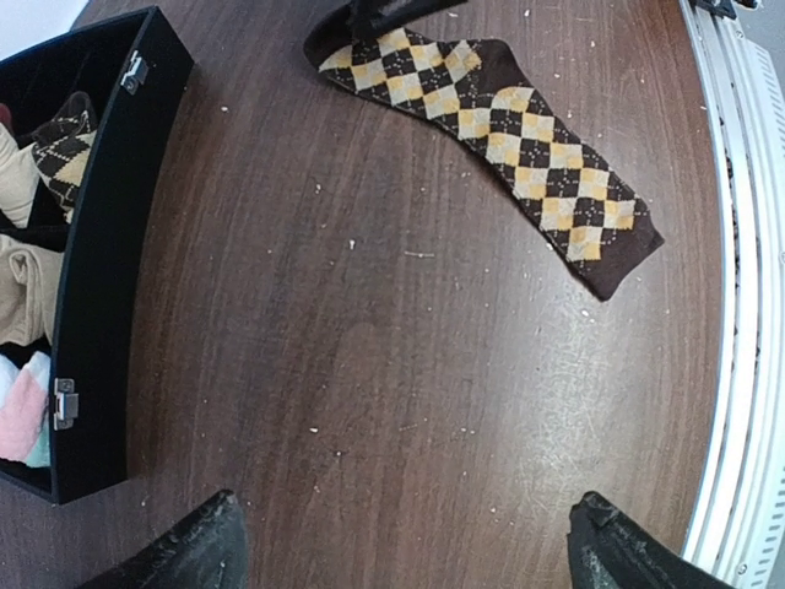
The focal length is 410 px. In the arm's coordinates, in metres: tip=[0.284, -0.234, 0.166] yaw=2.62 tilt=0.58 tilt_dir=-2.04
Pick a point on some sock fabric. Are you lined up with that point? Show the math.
Sock fabric: at (467, 86)
Where the gripper would land: (416, 432)
Error right in the image ≈ 0.040 m
Error up in the image ≈ 0.242 m
Image right, in the arm's axes = (cos(yaw), sin(yaw)) = (cos(2.62), sin(2.62)) = (-0.867, 0.498)
Image up, in the arm's axes = (-sin(yaw), cos(yaw)) = (-0.498, -0.867)
Move = error right × image right + error up × image up = 0.040 × (-0.867, 0.498) + 0.242 × (-0.498, -0.867) = (-0.155, -0.190) m
New position = tip + move = (0.284, -0.234) + (-0.155, -0.190) = (0.129, -0.424) m
Length of the move = √((-0.155)² + (-0.190)²) = 0.245 m
Lined up (within 0.02 m)? 0.245 ≥ 0.02, so no
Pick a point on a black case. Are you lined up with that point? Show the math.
Black case: at (129, 60)
Where the gripper would land: (416, 432)
Error right in the image ≈ -0.194 m
Error up in the image ≈ 0.238 m
Image right, in the arm's axes = (cos(yaw), sin(yaw)) = (cos(2.62), sin(2.62)) = (-0.867, 0.498)
Image up, in the arm's axes = (-sin(yaw), cos(yaw)) = (-0.498, -0.867)
Move = error right × image right + error up × image up = -0.194 × (-0.867, 0.498) + 0.238 × (-0.498, -0.867) = (0.050, -0.303) m
New position = tip + move = (0.284, -0.234) + (0.050, -0.303) = (0.334, -0.537) m
Length of the move = √(0.050² + (-0.303)²) = 0.307 m
Lined up (within 0.02 m)? 0.307 ≥ 0.02, so no
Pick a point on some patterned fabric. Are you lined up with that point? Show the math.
Patterned fabric: at (64, 140)
Where the gripper would land: (416, 432)
Error right in the image ≈ -0.228 m
Error up in the image ≈ 0.177 m
Image right, in the arm's axes = (cos(yaw), sin(yaw)) = (cos(2.62), sin(2.62)) = (-0.867, 0.498)
Image up, in the arm's axes = (-sin(yaw), cos(yaw)) = (-0.498, -0.867)
Move = error right × image right + error up × image up = -0.228 × (-0.867, 0.498) + 0.177 × (-0.498, -0.867) = (0.110, -0.267) m
New position = tip + move = (0.284, -0.234) + (0.110, -0.267) = (0.394, -0.501) m
Length of the move = √(0.110² + (-0.267)²) = 0.289 m
Lined up (within 0.02 m)? 0.289 ≥ 0.02, so no
